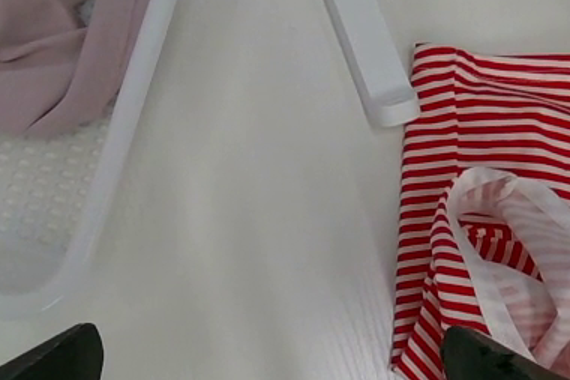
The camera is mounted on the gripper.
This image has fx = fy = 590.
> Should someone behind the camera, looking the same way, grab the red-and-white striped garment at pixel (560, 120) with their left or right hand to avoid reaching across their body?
right
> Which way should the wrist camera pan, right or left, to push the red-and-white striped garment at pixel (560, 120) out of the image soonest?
left
